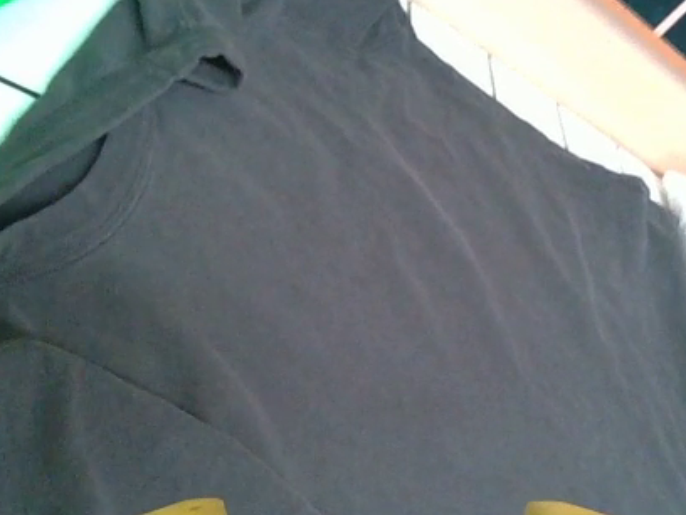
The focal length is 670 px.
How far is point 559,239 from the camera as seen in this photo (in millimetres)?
551

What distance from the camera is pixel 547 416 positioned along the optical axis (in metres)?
0.427

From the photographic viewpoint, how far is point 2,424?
0.225 m

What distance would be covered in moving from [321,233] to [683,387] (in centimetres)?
37.1

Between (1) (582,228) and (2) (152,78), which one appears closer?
(2) (152,78)

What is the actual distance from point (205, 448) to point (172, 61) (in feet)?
0.659

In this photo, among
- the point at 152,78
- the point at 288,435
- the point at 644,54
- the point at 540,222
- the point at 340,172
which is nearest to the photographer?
the point at 288,435

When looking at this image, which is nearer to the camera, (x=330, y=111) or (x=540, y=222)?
(x=330, y=111)

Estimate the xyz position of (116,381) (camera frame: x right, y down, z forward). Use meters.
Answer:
(-0.087, 0.048, 0.255)

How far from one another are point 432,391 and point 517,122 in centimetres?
32.3

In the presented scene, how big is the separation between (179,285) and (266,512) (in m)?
0.114

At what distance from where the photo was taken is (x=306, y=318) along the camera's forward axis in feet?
1.147

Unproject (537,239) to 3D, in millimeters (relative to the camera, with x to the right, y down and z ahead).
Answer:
(156, -14, 530)

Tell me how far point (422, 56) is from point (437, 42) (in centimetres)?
4.6

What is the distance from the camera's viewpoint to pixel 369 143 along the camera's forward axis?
46.1 cm

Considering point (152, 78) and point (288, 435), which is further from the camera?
point (152, 78)

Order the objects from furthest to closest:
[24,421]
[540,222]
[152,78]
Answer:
[540,222], [152,78], [24,421]

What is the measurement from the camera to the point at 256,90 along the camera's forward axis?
41.8 cm

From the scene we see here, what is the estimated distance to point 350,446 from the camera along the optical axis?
0.324 meters

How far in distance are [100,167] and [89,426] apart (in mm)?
132

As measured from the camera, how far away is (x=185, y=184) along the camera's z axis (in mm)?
348

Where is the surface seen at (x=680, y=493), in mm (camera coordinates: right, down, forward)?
(250, 175, 473)

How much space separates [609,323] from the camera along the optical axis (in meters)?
0.534
